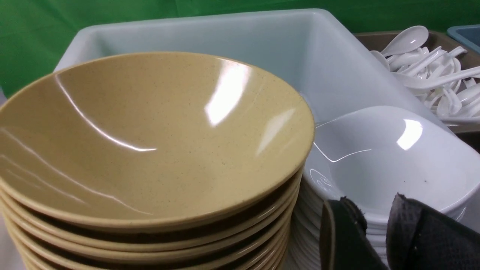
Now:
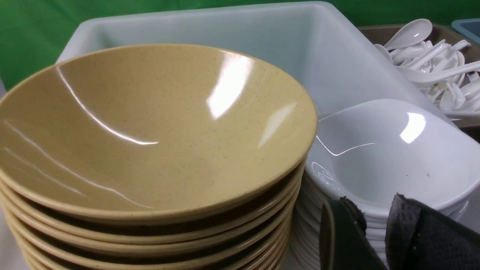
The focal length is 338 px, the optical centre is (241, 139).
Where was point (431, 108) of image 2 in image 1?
[428, 115]
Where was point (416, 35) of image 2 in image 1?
[412, 41]
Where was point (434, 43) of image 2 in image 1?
[430, 50]
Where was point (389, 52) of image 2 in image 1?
[386, 58]
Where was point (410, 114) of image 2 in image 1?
[406, 121]
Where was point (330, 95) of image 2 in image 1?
[328, 101]
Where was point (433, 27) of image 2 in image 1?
[429, 33]
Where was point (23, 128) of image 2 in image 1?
[23, 136]
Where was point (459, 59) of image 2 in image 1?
[456, 65]
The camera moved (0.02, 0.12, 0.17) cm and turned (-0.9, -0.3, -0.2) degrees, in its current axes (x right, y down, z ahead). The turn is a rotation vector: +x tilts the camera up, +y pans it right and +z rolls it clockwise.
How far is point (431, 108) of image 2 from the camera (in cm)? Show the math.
Match in image 1: (428, 115)
Lens distortion: small
Without the rotation = (428, 115) rotated by (0.9, 0.3, 0.2) degrees = (431, 110)
Shift in y = 110 - 108 = 2 px, too small to triangulate
Depth ≈ 32.0 cm
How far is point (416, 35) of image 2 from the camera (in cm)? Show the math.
Match in image 1: (412, 41)
Lens distortion: small
Without the rotation = (412, 41) rotated by (0.9, 0.3, 0.2) degrees = (415, 36)
Shift in x = 415 - 416 = -1 px, too small to triangulate
Depth ≈ 62.9 cm
